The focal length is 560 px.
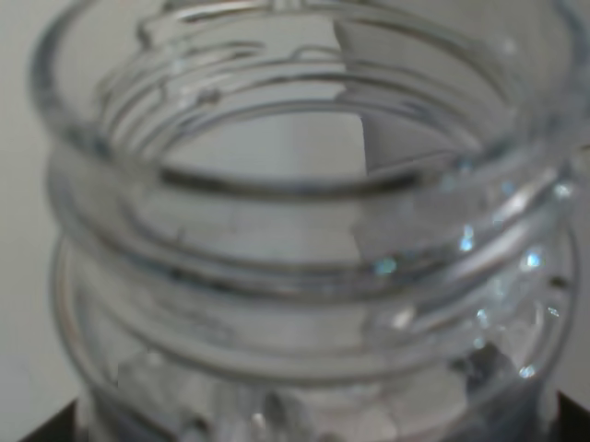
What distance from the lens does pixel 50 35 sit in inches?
9.38

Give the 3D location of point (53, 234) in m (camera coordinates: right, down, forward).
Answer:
(-0.097, 0.005, 0.225)

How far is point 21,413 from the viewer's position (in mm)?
205

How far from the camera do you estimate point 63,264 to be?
22.5cm

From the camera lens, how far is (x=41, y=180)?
8.92 inches

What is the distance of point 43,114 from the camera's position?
23.1cm

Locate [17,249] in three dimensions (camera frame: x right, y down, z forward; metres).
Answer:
(-0.107, 0.010, 0.217)

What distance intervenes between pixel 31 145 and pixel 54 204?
2.6 centimetres

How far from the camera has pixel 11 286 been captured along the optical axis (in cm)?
21.3

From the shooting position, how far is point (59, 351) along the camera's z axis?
0.720 ft

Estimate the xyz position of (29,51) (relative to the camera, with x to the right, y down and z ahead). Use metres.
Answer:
(-0.110, -0.070, 0.232)

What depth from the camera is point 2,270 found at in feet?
0.69

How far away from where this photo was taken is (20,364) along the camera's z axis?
8.25 inches
